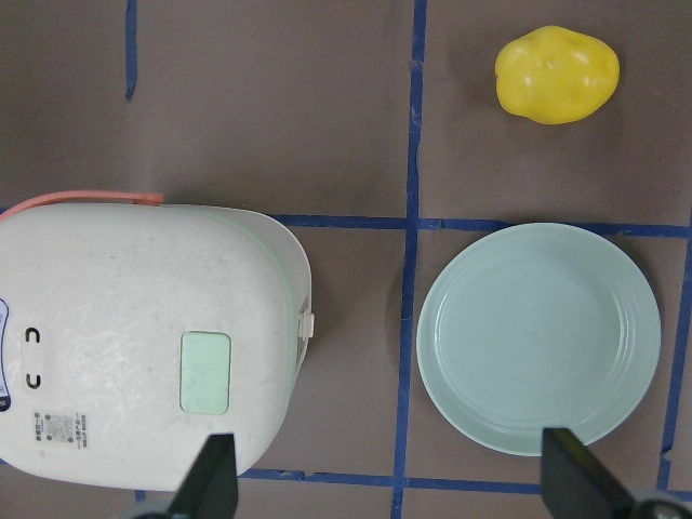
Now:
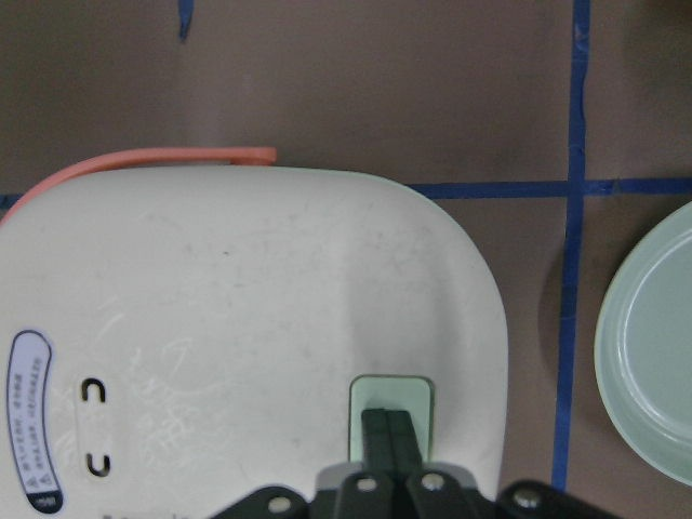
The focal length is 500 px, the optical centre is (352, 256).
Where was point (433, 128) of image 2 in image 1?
[309, 175]
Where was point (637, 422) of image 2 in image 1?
[452, 398]
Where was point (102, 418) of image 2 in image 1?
[36, 352]
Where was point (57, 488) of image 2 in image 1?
[7, 394]
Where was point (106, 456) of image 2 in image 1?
[38, 375]
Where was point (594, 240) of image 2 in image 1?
[425, 262]
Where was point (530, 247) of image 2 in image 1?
[379, 265]
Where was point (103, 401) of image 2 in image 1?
[38, 342]
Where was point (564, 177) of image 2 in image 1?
[404, 215]
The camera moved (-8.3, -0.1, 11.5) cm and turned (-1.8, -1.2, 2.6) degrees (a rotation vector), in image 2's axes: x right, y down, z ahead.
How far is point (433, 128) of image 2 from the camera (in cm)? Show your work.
Same point in image 1: (309, 175)
Lens distortion: small
With the camera's turn undone = (309, 175) rotated by (1.8, 1.2, -2.6) degrees = (315, 161)
Disparity in x = 315 - 433 = -118 px
Pixels from centre = 315 - 352 = -37 px
Depth = (focal length * move right - pixels from centre * move ahead) / disparity = (500 * (-8.3) - (-37) * 11.5) / (-118) = (-4150 - (-425.5)) / (-118) = -3724.5 / (-118) = 31.6 cm
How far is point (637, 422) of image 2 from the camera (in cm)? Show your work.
Same point in image 1: (452, 398)
Lens distortion: small
With the camera's turn undone = (452, 398) rotated by (1.8, 1.2, -2.6) degrees = (468, 377)
Disparity in x = 468 - 637 = -169 px
Pixels from centre = 468 - 352 = 116 px
Depth = (focal length * move right - pixels from centre * move ahead) / disparity = (500 * (-8.3) - 116 * 11.5) / (-169) = (-4150 - 1334) / (-169) = -5484 / (-169) = 32.4 cm
